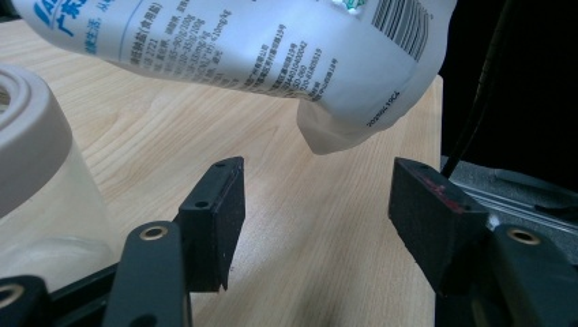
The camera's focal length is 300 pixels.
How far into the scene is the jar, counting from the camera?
7.5 centimetres
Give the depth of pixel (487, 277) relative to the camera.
6.7 centimetres
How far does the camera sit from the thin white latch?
I'd need a view that shows the thin white latch, and this one doesn't.
